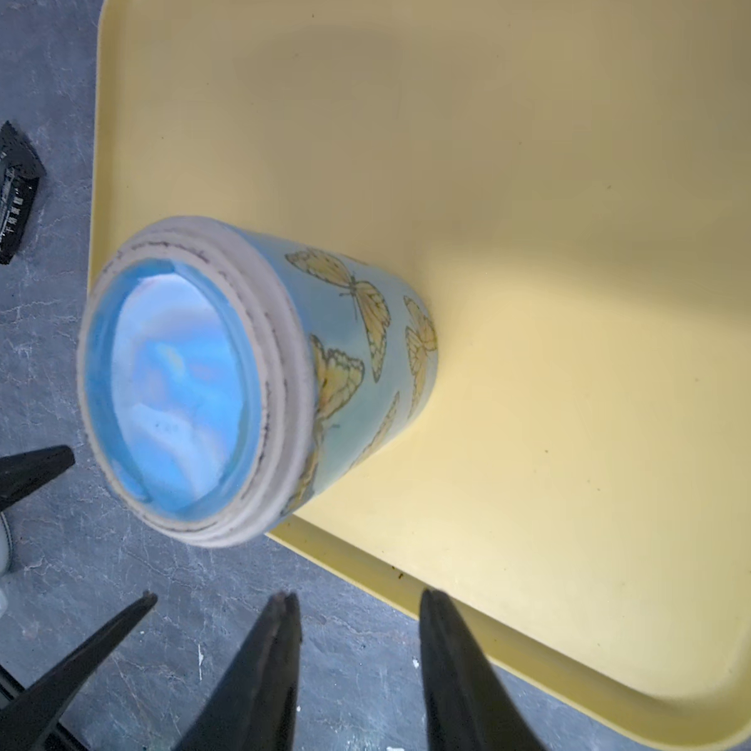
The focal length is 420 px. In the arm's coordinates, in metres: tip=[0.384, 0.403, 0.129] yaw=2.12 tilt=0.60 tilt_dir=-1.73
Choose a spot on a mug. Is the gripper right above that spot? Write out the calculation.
Mug: at (256, 363)
Spot straight below the gripper: (466, 470)
Gap right in the picture ≈ -0.022 m
Gap up in the picture ≈ 0.052 m
Picture right, in the arm's axes = (cos(yaw), sin(yaw)) = (cos(2.12), sin(2.12)) = (-0.522, 0.853)
Picture up, in the arm's axes = (-sin(yaw), cos(yaw)) = (-0.853, -0.522)
Move = gap right · picture right + gap up · picture up = -0.022 · (-0.522, 0.853) + 0.052 · (-0.853, -0.522) = (-0.033, -0.046) m
Goal = tip + move = (0.384, 0.403) + (-0.033, -0.046) = (0.351, 0.357) m
Distance to move = √((-0.033)² + (-0.046)²) = 0.057 m
Lined up (within 0.02 m)? 0.057 ≥ 0.02, so no
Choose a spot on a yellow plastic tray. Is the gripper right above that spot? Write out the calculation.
Yellow plastic tray: at (661, 194)
Spot straight below the gripper: (466, 470)
Gap right in the picture ≈ 0.069 m
Gap up in the picture ≈ 0.105 m
Picture right, in the arm's axes = (cos(yaw), sin(yaw)) = (cos(2.12), sin(2.12)) = (-0.522, 0.853)
Picture up, in the arm's axes = (-sin(yaw), cos(yaw)) = (-0.853, -0.522)
Move = gap right · picture right + gap up · picture up = 0.069 · (-0.522, 0.853) + 0.105 · (-0.853, -0.522) = (-0.126, 0.004) m
Goal = tip + move = (0.384, 0.403) + (-0.126, 0.004) = (0.258, 0.407) m
Distance to move = √((-0.126)² + 0.004²) = 0.126 m
Lined up (within 0.02 m)? 0.126 ≥ 0.02, so no
